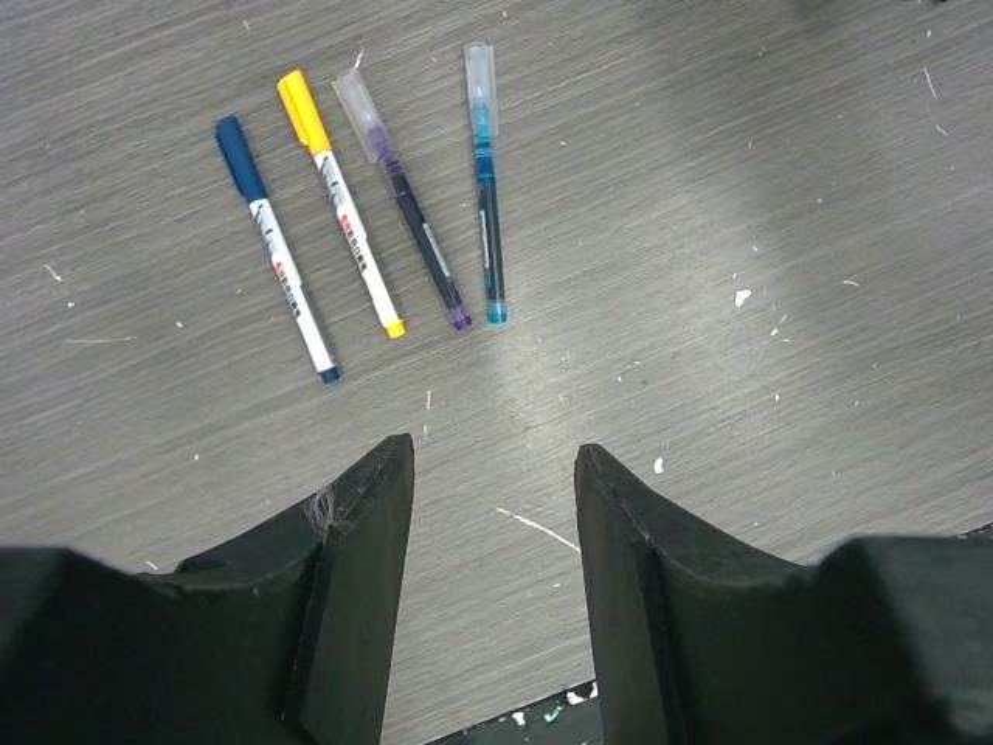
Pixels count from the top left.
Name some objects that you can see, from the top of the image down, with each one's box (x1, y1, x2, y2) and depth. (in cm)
blue marker: [464, 42, 507, 323]; 30.6 cm
purple pen: [334, 68, 472, 331]; 30.3 cm
yellow marker: [278, 70, 405, 338]; 29.7 cm
blue marker: [216, 116, 340, 383]; 30.0 cm

